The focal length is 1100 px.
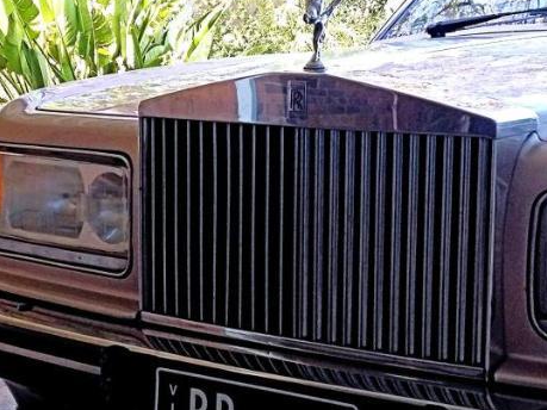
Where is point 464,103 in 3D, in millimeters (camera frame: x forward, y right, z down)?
(1748, 306, -163)

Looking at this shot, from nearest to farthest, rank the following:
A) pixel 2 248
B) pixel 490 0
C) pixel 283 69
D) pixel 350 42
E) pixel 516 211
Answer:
pixel 516 211 → pixel 283 69 → pixel 2 248 → pixel 490 0 → pixel 350 42

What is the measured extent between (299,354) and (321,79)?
1.51 feet

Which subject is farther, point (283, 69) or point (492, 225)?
point (283, 69)

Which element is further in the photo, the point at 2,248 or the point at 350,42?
the point at 350,42

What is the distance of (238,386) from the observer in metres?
1.84

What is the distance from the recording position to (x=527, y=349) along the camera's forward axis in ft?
5.35

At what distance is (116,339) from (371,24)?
338 inches

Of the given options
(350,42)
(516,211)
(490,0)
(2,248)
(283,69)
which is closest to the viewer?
(516,211)

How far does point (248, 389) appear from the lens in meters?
1.83

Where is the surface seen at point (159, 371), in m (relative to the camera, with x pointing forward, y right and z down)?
(1.93, -0.20, 0.29)

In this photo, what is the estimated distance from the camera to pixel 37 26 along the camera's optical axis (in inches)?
236

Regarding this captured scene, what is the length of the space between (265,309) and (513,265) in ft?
1.54

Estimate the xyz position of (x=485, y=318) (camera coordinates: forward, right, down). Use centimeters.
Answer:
(165, 32, 17)

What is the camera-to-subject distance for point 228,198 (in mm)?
1925

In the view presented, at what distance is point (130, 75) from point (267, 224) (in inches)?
39.3

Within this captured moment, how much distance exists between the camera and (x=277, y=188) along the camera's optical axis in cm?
186

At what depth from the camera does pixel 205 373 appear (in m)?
1.88

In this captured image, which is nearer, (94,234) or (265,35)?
(94,234)

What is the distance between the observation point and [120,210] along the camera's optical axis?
2.14m

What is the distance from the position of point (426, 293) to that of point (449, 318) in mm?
54

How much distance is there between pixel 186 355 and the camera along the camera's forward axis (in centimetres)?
193

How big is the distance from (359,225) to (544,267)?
1.02 feet
